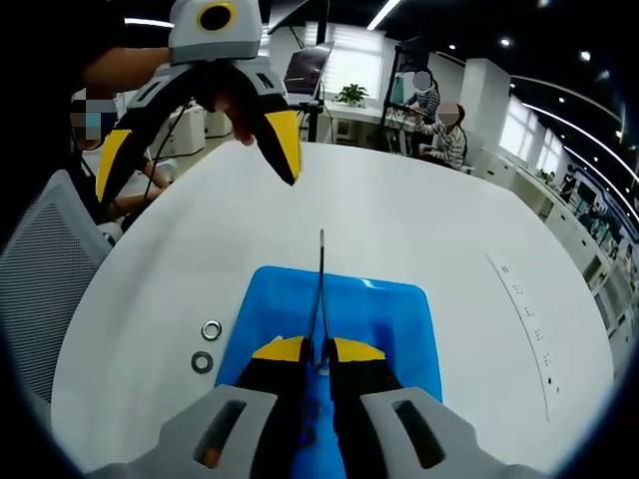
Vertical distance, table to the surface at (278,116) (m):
0.146
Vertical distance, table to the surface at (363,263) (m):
0.000
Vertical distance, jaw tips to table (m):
0.034
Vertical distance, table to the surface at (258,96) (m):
0.159
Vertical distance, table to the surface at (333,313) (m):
0.016
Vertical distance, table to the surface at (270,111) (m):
0.149
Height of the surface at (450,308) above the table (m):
0.000
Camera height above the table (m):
0.163
